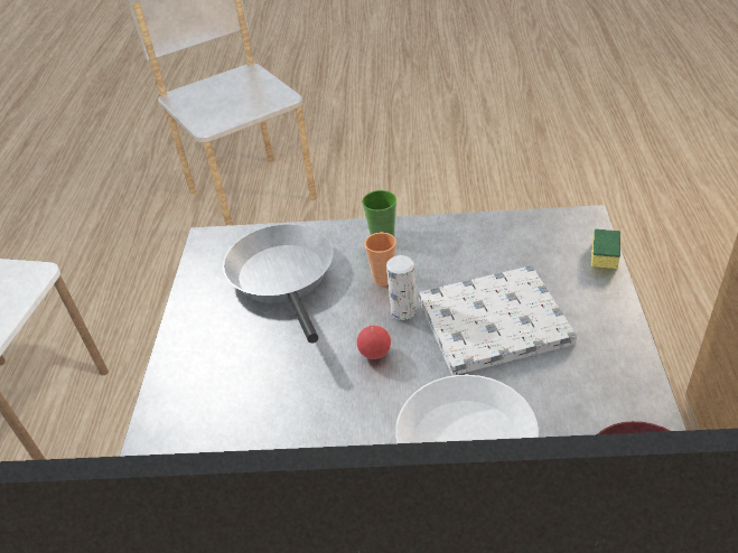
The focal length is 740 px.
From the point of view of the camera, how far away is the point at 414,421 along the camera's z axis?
1294 mm

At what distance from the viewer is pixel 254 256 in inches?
66.54

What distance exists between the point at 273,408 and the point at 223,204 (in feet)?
5.365

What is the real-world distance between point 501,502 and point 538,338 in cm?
85.1

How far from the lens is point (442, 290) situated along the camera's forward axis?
4.990ft

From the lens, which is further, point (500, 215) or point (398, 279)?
point (500, 215)

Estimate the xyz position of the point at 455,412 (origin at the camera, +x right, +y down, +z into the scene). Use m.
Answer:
(0.154, 0.244, 1.312)

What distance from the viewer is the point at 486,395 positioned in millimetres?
1317

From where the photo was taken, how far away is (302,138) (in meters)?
2.914

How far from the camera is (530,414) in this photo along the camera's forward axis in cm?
124.9

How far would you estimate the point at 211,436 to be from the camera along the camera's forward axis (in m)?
1.327

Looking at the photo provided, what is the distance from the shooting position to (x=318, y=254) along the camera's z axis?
167.3 cm

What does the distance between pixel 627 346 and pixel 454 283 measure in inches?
14.43

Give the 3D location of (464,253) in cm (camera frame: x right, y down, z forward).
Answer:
(21.2, -5.1, 164.3)

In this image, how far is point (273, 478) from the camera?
1.833 feet

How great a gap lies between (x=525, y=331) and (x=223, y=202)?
5.663 ft

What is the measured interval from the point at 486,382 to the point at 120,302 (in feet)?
5.939

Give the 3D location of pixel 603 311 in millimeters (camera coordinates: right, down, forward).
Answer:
(471, 71, 1471)

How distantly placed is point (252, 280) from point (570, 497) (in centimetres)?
114.8
